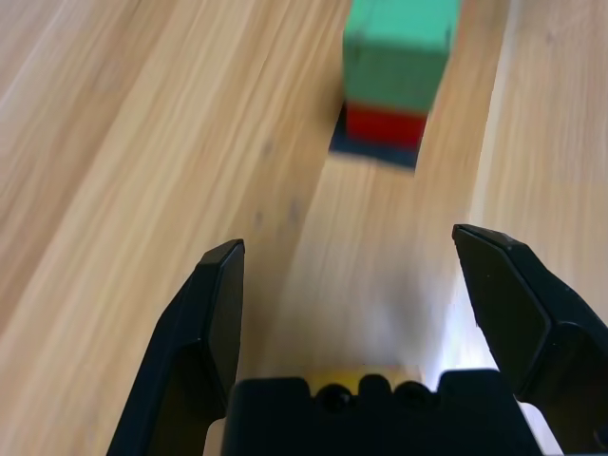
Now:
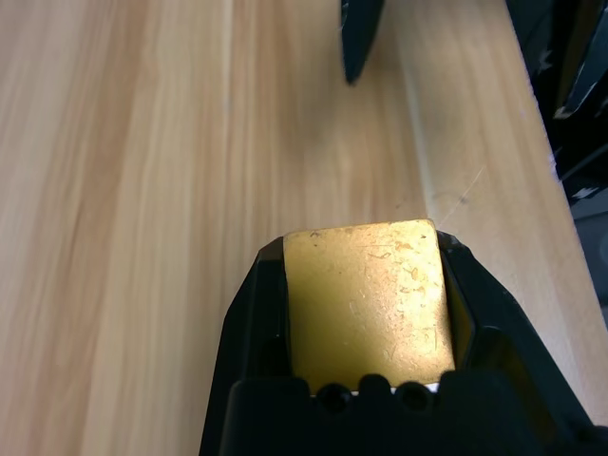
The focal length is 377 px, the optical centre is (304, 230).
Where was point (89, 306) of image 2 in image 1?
[155, 49]
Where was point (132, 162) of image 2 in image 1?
out of view
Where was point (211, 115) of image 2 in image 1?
out of view
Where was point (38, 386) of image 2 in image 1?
[92, 99]
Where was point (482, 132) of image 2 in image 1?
out of view
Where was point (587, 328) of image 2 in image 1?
out of view
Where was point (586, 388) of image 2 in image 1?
out of view
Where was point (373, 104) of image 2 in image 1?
out of view
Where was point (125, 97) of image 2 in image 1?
out of view
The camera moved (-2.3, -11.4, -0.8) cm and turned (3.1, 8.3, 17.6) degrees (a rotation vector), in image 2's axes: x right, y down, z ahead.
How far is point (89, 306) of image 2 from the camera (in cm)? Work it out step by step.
Match in image 1: (155, 49)
Lens distortion: small
Corrected for the turn = (155, 49) rotated by (-3.1, -8.3, -17.6) degrees = (43, 124)
Parallax in y = 124 - 306 = -182 px
Pixels from centre = 124 - 230 = -106 px
Depth = (focal length * move down - pixels from centre * move ahead) / parallax = (377 * (-11.4) - (-106) * (-0.8)) / (-182) = (-4297.8 - 84.8) / (-182) = -4382.6 / (-182) = 24.1 cm
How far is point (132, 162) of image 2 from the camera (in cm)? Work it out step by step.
Match in image 1: out of view, so can't triangulate
Depth ≈ 27.1 cm
